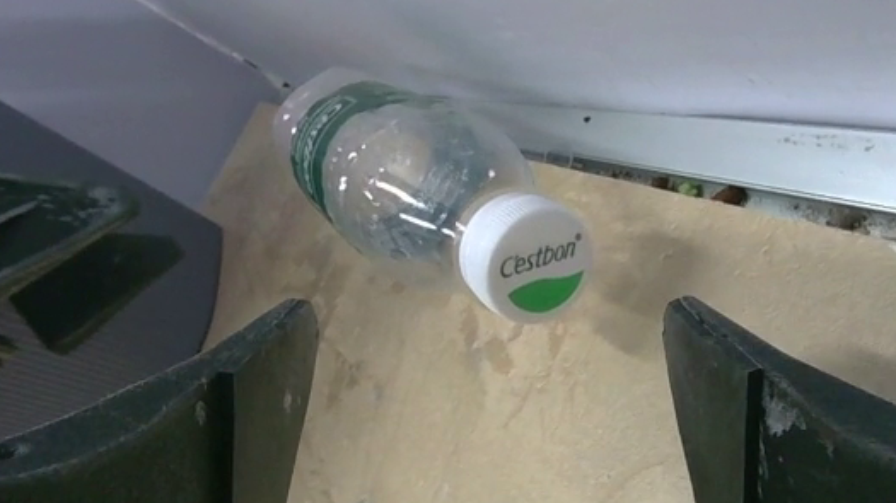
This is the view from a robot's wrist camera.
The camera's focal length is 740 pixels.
Q: Do I correct left or right to get aligned with the white bottle near (x=410, y=169)?
A: left
Q: how much further does the gripper need to advance to be level with the white bottle near (x=410, y=169)
Answer in mm. Just the number.
A: 71
